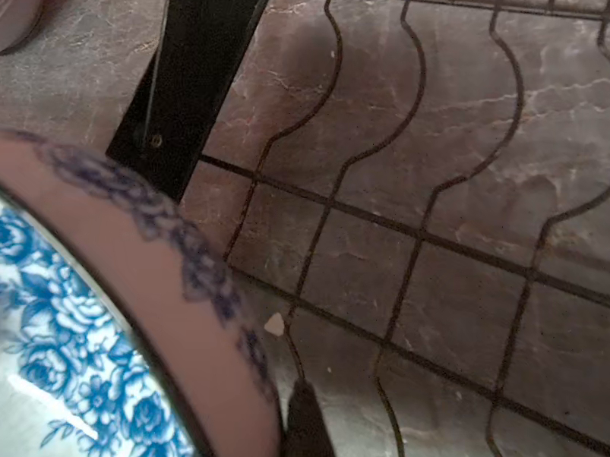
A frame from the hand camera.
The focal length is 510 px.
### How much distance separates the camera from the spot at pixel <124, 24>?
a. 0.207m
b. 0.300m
b

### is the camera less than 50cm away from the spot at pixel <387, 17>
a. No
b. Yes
b

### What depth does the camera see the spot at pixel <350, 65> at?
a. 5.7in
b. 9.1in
b

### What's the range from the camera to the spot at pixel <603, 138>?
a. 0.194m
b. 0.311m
a

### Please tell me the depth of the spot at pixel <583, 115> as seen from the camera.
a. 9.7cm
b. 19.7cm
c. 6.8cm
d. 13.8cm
b

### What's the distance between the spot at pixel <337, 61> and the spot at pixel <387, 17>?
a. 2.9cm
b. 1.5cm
a

